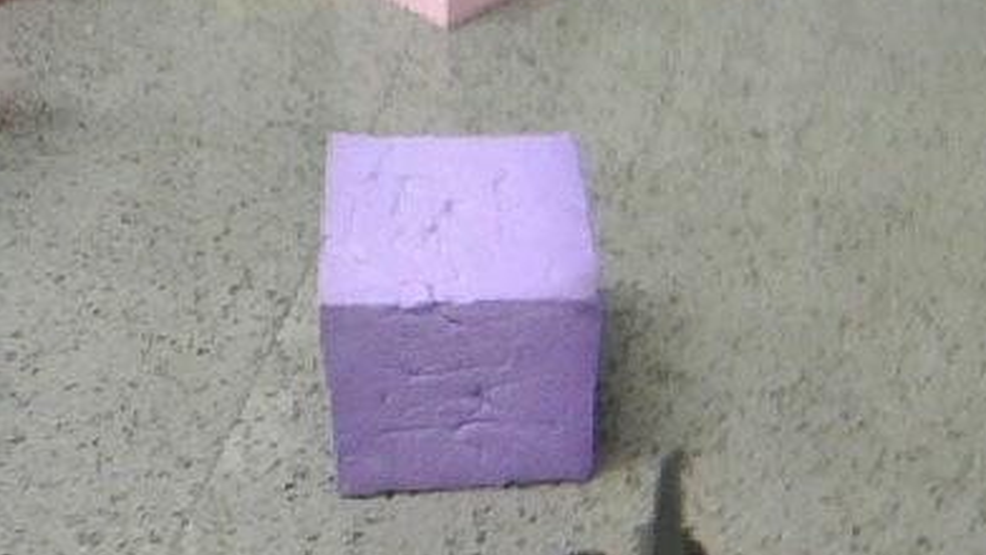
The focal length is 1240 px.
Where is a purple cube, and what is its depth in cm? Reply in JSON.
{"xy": [460, 314], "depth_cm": 25.6}
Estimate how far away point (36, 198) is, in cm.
36.4
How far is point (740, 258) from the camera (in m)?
0.361
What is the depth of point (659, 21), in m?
0.460
